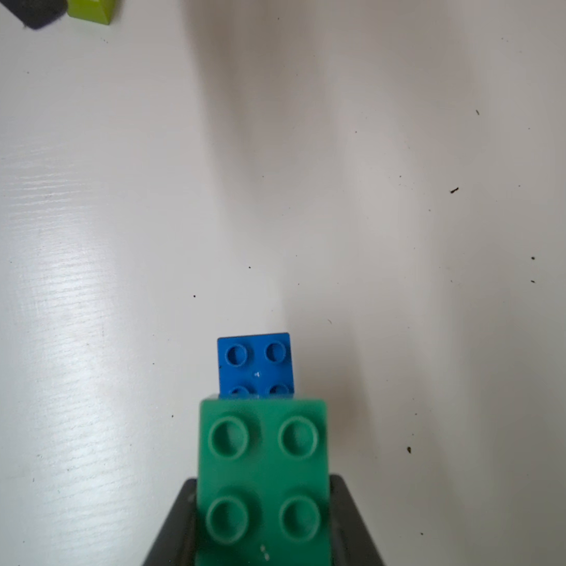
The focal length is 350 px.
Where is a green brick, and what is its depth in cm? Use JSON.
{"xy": [265, 552], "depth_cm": 7.7}
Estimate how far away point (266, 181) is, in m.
0.265
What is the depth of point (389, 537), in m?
0.236
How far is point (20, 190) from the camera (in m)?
0.250
